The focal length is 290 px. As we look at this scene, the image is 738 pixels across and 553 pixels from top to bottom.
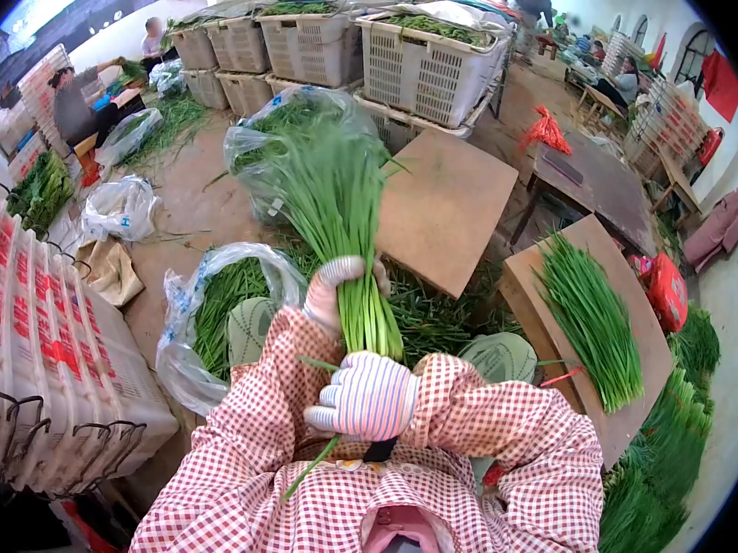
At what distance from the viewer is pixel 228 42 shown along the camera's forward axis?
3.265ft

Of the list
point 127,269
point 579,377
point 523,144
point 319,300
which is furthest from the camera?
point 523,144

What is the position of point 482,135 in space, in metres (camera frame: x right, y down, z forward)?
(0.691, -0.842, 1.453)

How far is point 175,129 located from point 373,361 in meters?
2.218

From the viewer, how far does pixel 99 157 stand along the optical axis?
1406mm

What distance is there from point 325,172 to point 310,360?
0.244 metres

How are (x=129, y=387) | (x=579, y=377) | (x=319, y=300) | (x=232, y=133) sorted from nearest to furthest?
(x=319, y=300) → (x=579, y=377) → (x=129, y=387) → (x=232, y=133)

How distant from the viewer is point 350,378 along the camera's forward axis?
259 mm

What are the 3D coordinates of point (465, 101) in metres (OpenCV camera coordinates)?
(0.330, -0.582, 0.775)

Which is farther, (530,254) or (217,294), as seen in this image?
(217,294)

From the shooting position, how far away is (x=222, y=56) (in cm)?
109.0

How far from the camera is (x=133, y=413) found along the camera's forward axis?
476mm

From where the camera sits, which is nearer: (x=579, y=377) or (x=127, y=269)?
(x=579, y=377)

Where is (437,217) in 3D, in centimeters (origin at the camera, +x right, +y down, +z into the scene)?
(16.8, -14.4, 67.3)

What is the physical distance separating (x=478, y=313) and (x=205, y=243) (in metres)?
1.131

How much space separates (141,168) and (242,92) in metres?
0.847

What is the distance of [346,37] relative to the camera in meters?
0.843

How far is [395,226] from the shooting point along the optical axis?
659 mm

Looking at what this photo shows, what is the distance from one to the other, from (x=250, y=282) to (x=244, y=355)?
1.530ft

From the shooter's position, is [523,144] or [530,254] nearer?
[530,254]

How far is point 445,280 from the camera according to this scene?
609mm

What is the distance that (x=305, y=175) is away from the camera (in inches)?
14.38

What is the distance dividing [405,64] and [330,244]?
811mm
